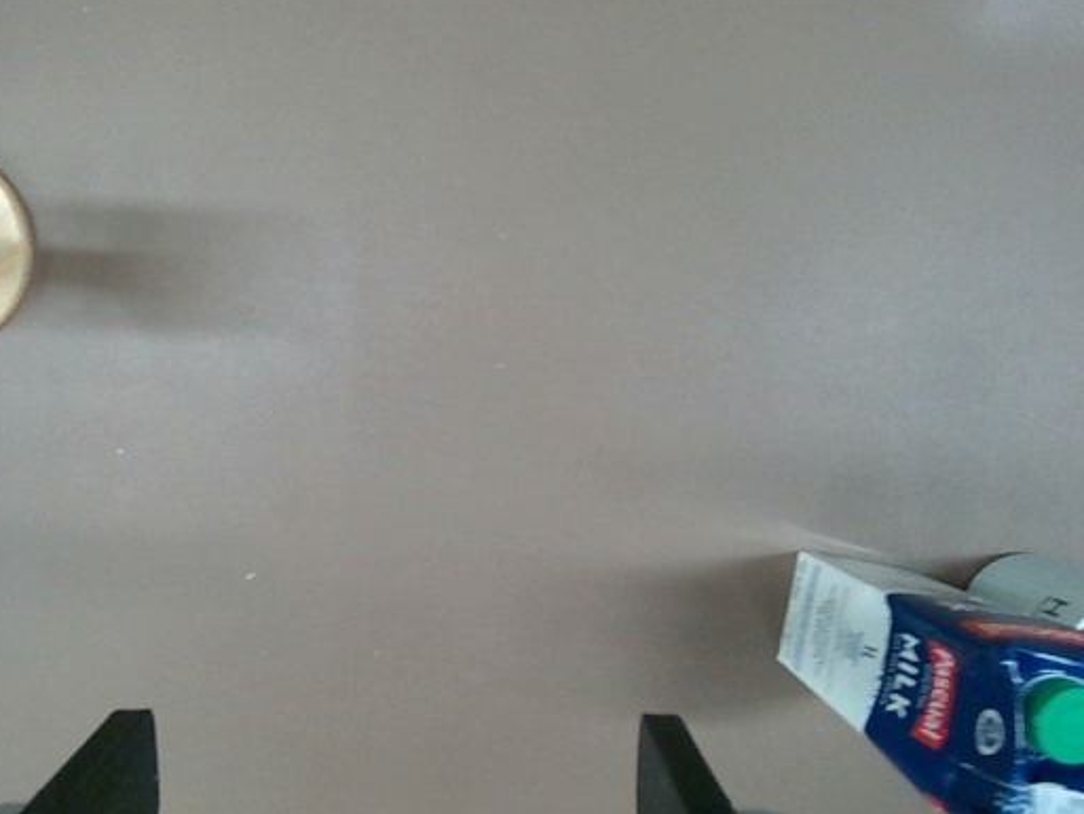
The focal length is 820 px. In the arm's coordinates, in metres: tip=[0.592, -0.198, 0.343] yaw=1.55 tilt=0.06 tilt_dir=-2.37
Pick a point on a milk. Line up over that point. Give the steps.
Milk: pixel (960, 698)
Spot straight below the gripper: (459, 528)
Offset right in the picture ≈ 0.215 m
Offset up in the picture ≈ -0.054 m
Picture right, in the arm's axes = (cos(yaw), sin(yaw)) = (cos(1.55), sin(1.55)) = (0.021, 1.000)
Picture up, in the arm's axes = (-sin(yaw), cos(yaw)) = (-1.000, 0.021)
Move = offset right * picture right + offset up * picture up = 0.215 * (0.021, 1.000) + (-0.054) * (-1.000, 0.021) = (0.059, 0.214) m
Target = tip + move = (0.592, -0.198) + (0.059, 0.214) = (0.651, 0.016) m
Length of the move = sqrt(0.059^2 + 0.214^2) = 0.222 m
Lined up before moving (within 0.02 m)? 0.222 >= 0.02, so no
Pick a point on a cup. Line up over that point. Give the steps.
Cup: pixel (1053, 586)
Spot straight below the gripper: (459, 528)
Offset right in the picture ≈ 0.323 m
Offset up in the picture ≈ -0.029 m
Picture right, in the arm's axes = (cos(yaw), sin(yaw)) = (cos(1.55), sin(1.55)) = (0.021, 1.000)
Picture up, in the arm's axes = (-sin(yaw), cos(yaw)) = (-1.000, 0.021)
Move = offset right * picture right + offset up * picture up = 0.323 * (0.021, 1.000) + (-0.029) * (-1.000, 0.021) = (0.036, 0.322) m
Target = tip + move = (0.592, -0.198) + (0.036, 0.322) = (0.628, 0.124) m
Length of the move = sqrt(0.036^2 + 0.322^2) = 0.324 m
Lined up before moving (within 0.02 m)? 0.324 >= 0.02, so no
